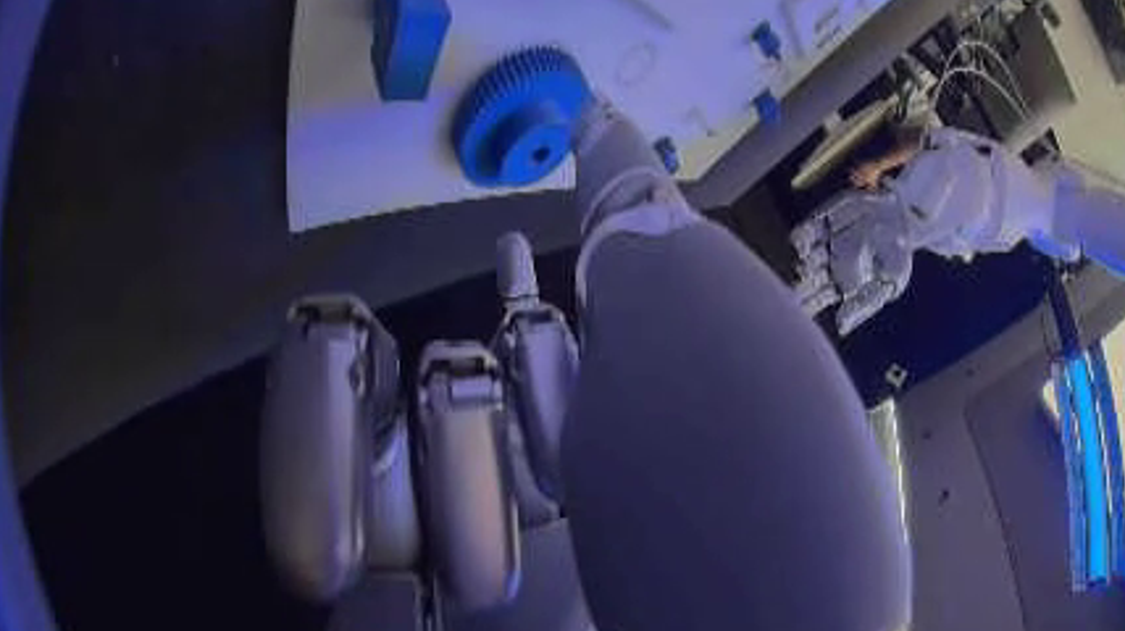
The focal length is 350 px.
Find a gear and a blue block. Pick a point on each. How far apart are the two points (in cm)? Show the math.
Gear: pixel (524, 114), depth ≈ 12.3 cm
Blue block: pixel (411, 27), depth ≈ 6.1 cm
Gap across the image ≈ 1.4 cm
Depth gap = 12.3 - 6.1 = 6.2 cm
Distance = √(gap across the image² + depth gap²) = √(1.4² + 6.2²) = 6.4 cm
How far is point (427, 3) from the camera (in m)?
0.06
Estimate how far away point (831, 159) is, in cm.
141.5
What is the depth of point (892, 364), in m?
2.09
